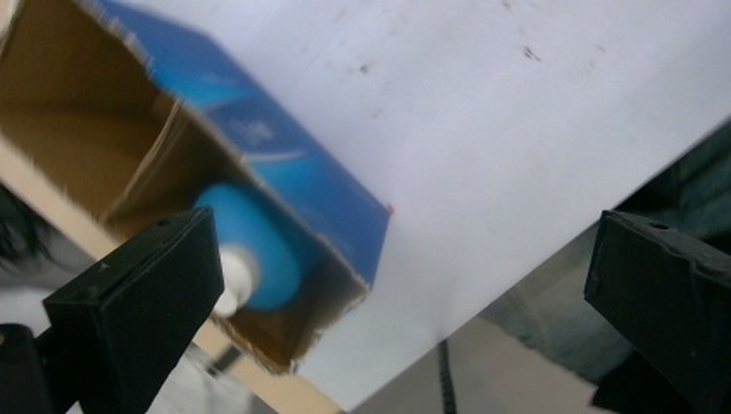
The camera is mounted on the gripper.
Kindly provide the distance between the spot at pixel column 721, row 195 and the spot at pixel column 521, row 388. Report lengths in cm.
About 81.8cm
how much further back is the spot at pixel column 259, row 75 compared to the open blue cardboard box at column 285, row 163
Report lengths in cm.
About 9.9cm
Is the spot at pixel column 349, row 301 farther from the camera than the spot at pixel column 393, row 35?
No
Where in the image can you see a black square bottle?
Not visible
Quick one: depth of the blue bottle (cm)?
About 20.9cm
